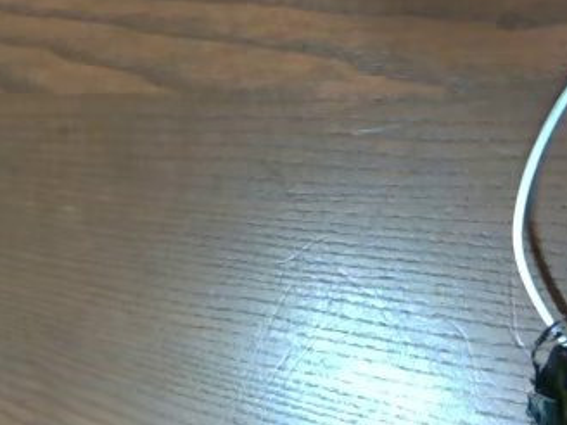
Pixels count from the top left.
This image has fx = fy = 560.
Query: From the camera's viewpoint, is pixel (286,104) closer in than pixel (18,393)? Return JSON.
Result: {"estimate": true}
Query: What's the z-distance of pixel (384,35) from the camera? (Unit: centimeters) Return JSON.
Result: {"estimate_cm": 18.7}
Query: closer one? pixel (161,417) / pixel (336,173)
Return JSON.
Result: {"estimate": "pixel (336,173)"}
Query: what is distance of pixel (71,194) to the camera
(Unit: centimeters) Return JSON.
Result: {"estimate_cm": 25.0}
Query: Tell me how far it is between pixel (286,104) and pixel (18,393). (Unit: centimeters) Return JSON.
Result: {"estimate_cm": 21.5}
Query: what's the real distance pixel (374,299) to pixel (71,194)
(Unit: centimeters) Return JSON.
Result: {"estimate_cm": 14.2}
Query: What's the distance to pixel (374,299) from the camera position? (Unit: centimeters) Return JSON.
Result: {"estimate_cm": 20.6}
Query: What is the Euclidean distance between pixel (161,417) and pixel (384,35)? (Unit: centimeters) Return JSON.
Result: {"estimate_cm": 19.0}
